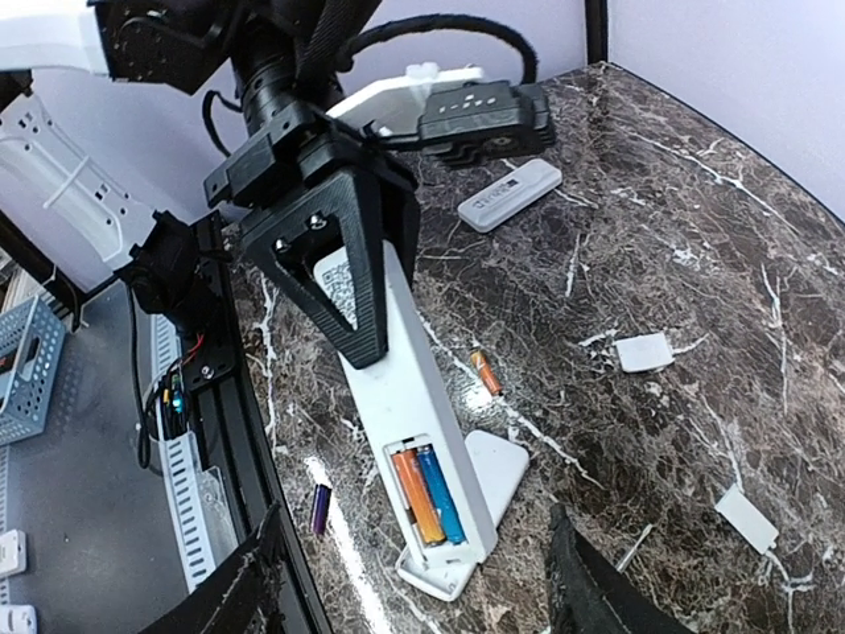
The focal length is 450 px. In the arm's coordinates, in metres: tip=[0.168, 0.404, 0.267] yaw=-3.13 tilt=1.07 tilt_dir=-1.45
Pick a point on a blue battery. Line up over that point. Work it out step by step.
Blue battery: pixel (441, 498)
Spot straight below the gripper: (483, 580)
Error right in the picture ≈ -0.005 m
Error up in the picture ≈ 0.029 m
Picture right, in the arm's axes = (cos(yaw), sin(yaw)) = (cos(-3.13), sin(-3.13)) = (-1.000, -0.012)
Picture up, in the arm's axes = (-sin(yaw), cos(yaw)) = (0.012, -1.000)
Move = error right * picture right + error up * picture up = -0.005 * (-1.000, -0.012) + 0.029 * (0.012, -1.000) = (0.005, -0.029) m
Target = tip + move = (0.168, 0.404) + (0.005, -0.029) = (0.173, 0.375) m
Distance to move = sqrt(0.005^2 + (-0.029)^2) = 0.029 m
Lined up before the move (within 0.02 m)? 0.029 >= 0.02, so no
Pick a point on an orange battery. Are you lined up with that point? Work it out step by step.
Orange battery: pixel (405, 462)
Spot straight below the gripper: (483, 580)
Error right in the picture ≈ -0.019 m
Error up in the picture ≈ 0.044 m
Picture right, in the arm's axes = (cos(yaw), sin(yaw)) = (cos(-3.13), sin(-3.13)) = (-1.000, -0.012)
Picture up, in the arm's axes = (-sin(yaw), cos(yaw)) = (0.012, -1.000)
Move = error right * picture right + error up * picture up = -0.019 * (-1.000, -0.012) + 0.044 * (0.012, -1.000) = (0.020, -0.044) m
Target = tip + move = (0.168, 0.404) + (0.020, -0.044) = (0.188, 0.360) m
Distance to move = sqrt(0.020^2 + (-0.044)^2) = 0.048 m
Lined up (within 0.02 m)? 0.048 >= 0.02, so no
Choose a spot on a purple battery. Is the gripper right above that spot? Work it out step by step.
Purple battery: pixel (321, 492)
Spot straight below the gripper: (483, 580)
Error right in the picture ≈ -0.132 m
Error up in the picture ≈ 0.076 m
Picture right, in the arm's axes = (cos(yaw), sin(yaw)) = (cos(-3.13), sin(-3.13)) = (-1.000, -0.012)
Picture up, in the arm's axes = (-sin(yaw), cos(yaw)) = (0.012, -1.000)
Move = error right * picture right + error up * picture up = -0.132 * (-1.000, -0.012) + 0.076 * (0.012, -1.000) = (0.133, -0.074) m
Target = tip + move = (0.168, 0.404) + (0.133, -0.074) = (0.301, 0.330) m
Distance to move = sqrt(0.133^2 + (-0.074)^2) = 0.152 m
Lined up (within 0.02 m)? 0.152 >= 0.02, so no
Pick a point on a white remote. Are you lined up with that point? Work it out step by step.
White remote: pixel (497, 204)
Spot straight below the gripper: (483, 580)
Error right in the picture ≈ 0.048 m
Error up in the picture ≈ 0.368 m
Picture right, in the arm's axes = (cos(yaw), sin(yaw)) = (cos(-3.13), sin(-3.13)) = (-1.000, -0.012)
Picture up, in the arm's axes = (-sin(yaw), cos(yaw)) = (0.012, -1.000)
Move = error right * picture right + error up * picture up = 0.048 * (-1.000, -0.012) + 0.368 * (0.012, -1.000) = (-0.044, -0.369) m
Target = tip + move = (0.168, 0.404) + (-0.044, -0.369) = (0.124, 0.035) m
Distance to move = sqrt((-0.044)^2 + (-0.369)^2) = 0.372 m
Lined up (within 0.02 m)? 0.372 >= 0.02, so no
